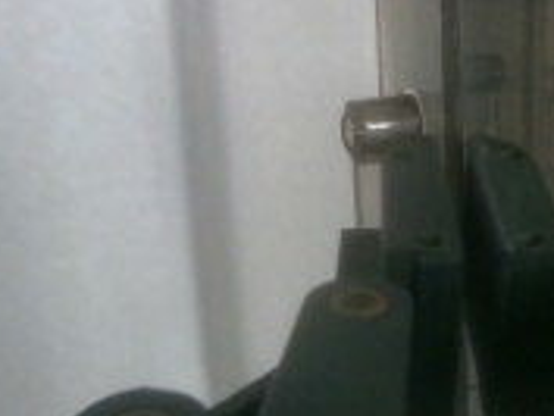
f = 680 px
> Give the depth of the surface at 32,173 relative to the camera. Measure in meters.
0.183 m
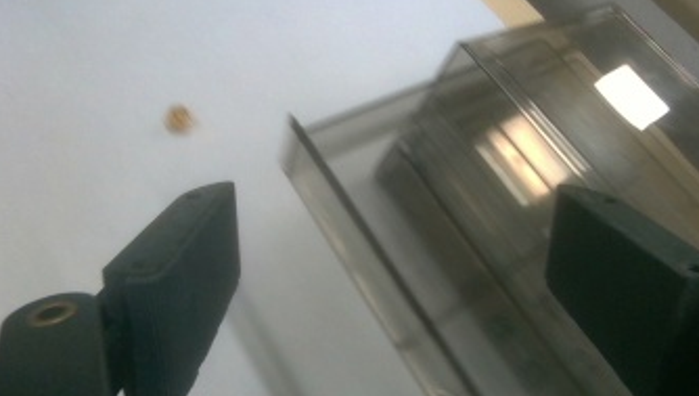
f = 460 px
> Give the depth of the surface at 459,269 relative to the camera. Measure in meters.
0.236 m
